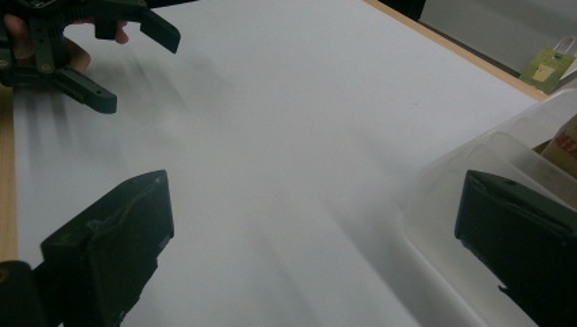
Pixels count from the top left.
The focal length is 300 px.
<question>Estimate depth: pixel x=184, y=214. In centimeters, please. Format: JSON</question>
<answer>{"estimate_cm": 22.9}</answer>
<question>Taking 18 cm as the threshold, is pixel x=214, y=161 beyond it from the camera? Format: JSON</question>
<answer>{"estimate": true}</answer>
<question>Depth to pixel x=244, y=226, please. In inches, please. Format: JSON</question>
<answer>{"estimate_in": 8.8}</answer>
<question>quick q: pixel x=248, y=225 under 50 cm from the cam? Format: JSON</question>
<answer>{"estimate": true}</answer>
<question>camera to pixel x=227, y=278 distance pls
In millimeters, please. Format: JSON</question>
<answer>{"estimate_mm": 200}</answer>
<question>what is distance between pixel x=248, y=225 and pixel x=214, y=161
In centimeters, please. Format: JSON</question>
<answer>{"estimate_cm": 7.1}</answer>
